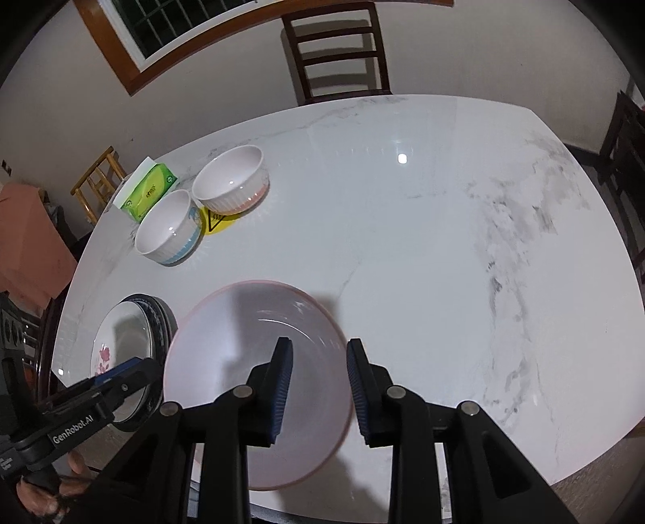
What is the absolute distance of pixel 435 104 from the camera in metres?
0.382

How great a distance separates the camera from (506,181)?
260mm

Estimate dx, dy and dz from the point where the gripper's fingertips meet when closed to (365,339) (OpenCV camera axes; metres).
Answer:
(0.043, 0.019, 0.093)

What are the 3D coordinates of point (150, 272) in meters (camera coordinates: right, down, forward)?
(-0.281, -0.011, 0.346)

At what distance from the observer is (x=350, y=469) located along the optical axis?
0.555ft

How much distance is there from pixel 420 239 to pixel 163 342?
12.42 inches

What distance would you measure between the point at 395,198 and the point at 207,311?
24.7 centimetres

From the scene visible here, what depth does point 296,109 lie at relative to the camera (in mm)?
477

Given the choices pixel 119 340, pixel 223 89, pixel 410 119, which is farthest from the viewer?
pixel 223 89

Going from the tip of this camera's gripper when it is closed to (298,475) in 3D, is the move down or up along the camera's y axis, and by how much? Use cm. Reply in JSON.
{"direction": "down", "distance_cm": 8.5}

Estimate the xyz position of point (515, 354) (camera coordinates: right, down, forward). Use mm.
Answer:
(189, 72, 174)

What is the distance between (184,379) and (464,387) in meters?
0.241

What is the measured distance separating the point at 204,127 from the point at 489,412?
1424 mm

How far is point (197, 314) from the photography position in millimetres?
182

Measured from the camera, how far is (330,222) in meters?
0.293

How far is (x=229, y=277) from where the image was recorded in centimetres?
29.3

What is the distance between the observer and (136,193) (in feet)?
1.306

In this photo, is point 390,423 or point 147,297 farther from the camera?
point 147,297

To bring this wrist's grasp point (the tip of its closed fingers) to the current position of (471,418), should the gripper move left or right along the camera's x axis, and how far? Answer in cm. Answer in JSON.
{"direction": "right", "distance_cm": 4.7}

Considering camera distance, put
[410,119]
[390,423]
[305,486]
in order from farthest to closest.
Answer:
[410,119], [305,486], [390,423]

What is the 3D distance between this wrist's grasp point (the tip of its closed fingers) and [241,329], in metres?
0.098

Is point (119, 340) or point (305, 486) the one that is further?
point (119, 340)

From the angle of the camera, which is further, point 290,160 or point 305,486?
point 290,160

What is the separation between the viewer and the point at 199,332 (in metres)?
0.185

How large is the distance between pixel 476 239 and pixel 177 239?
0.365m

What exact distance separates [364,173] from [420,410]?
1.043ft

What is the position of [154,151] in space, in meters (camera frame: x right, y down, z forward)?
(-0.948, -0.735, 1.058)
